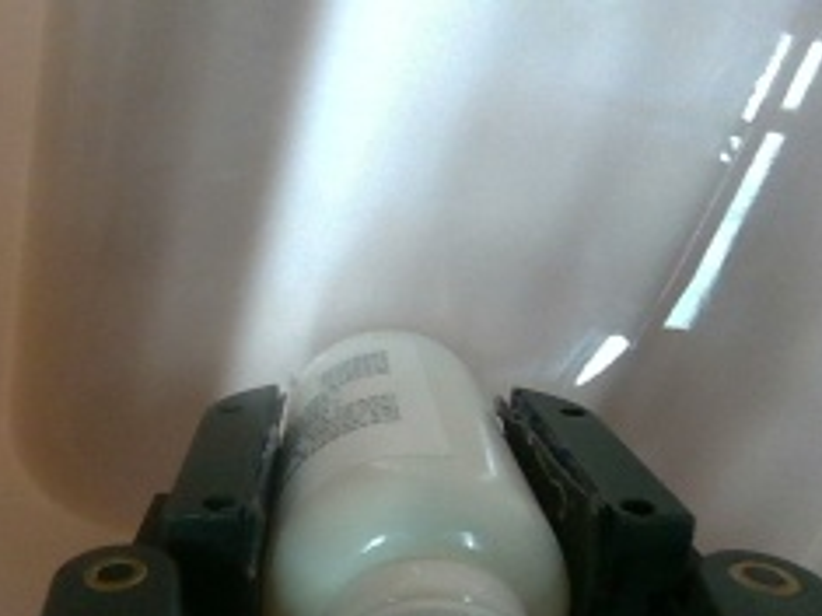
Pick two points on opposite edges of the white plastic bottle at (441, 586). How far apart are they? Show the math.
Real size ≈ 3.0 cm
Endpoints: (267, 586), (564, 586)
Apparent size = 564 − 267 = 297 px
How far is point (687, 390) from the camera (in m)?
0.120
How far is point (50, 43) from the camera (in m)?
0.105
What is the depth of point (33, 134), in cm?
11.1
